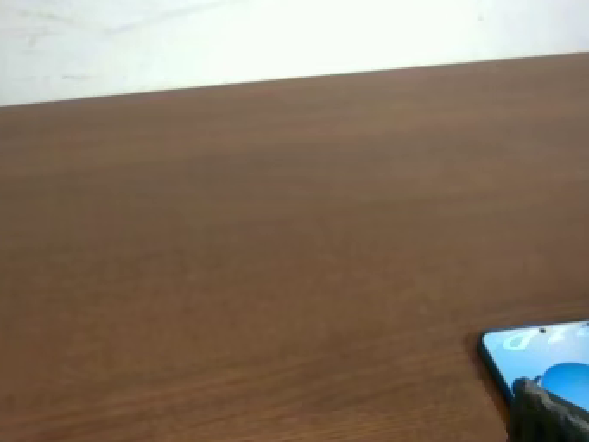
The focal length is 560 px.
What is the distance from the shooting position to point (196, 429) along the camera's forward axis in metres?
0.27

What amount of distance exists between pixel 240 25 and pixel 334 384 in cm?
41.0

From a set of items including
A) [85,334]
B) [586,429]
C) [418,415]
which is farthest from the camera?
[85,334]

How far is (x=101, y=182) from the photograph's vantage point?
44.8 centimetres

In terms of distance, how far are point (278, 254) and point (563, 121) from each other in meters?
0.34

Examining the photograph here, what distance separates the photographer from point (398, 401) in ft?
0.96

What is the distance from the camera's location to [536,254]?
39.1 cm

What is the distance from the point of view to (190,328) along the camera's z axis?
1.066 feet

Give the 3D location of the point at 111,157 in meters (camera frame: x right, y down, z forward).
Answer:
(-0.160, -0.055, 0.479)

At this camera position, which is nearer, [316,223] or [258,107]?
[316,223]

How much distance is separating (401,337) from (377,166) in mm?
189

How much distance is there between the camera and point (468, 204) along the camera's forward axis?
43.7cm

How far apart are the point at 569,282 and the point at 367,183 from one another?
16.2 centimetres

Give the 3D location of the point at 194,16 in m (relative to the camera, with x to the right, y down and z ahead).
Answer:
(-0.102, -0.207, 0.561)

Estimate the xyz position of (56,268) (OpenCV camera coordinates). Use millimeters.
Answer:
(-159, 32, 362)

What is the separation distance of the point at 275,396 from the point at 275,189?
19.6 cm

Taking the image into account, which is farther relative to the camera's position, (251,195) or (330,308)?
(251,195)

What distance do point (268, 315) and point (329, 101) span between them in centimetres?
30.9

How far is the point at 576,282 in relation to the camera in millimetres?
370

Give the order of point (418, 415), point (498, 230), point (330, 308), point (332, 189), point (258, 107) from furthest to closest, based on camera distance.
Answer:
point (258, 107) > point (332, 189) > point (498, 230) > point (330, 308) > point (418, 415)

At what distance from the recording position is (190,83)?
60.0 centimetres

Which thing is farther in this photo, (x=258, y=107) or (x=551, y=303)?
(x=258, y=107)

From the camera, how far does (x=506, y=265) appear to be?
1.253 ft
